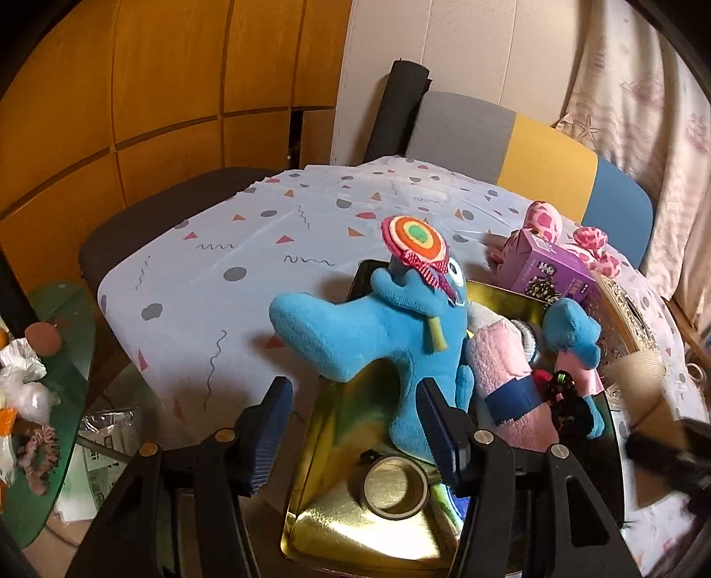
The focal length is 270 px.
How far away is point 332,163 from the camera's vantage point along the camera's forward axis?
1.42 meters

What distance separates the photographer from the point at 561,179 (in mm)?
716

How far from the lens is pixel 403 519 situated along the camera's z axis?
141mm

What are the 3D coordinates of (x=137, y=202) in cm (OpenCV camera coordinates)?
(-59.0, -29.6, 52.5)

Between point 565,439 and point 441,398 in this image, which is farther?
point 565,439

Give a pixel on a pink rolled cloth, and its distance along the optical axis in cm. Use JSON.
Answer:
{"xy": [507, 378], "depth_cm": 18.4}

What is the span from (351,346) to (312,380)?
91 millimetres

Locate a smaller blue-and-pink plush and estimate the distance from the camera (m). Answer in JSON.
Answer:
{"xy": [573, 338], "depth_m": 0.206}

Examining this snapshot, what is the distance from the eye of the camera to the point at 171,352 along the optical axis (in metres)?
0.23

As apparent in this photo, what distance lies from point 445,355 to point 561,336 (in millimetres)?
148

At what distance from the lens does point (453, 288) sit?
21.4 centimetres

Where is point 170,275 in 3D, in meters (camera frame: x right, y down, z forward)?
(-0.254, -0.048, 0.315)

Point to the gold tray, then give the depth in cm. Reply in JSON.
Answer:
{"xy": [350, 529], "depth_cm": 14.5}

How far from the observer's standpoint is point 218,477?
0.183 feet

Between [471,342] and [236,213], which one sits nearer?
[471,342]

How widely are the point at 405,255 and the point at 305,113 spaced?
3.899 ft

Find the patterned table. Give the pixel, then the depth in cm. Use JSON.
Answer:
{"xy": [249, 249], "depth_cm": 37.8}

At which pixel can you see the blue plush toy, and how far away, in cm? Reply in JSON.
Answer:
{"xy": [377, 338], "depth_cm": 17.8}

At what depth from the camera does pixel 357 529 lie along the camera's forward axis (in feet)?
0.48

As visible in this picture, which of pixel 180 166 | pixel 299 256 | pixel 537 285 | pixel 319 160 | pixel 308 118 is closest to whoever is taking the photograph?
pixel 537 285

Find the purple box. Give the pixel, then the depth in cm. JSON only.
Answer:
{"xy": [551, 270], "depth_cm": 27.1}

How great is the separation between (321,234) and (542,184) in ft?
2.96

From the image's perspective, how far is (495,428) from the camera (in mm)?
183
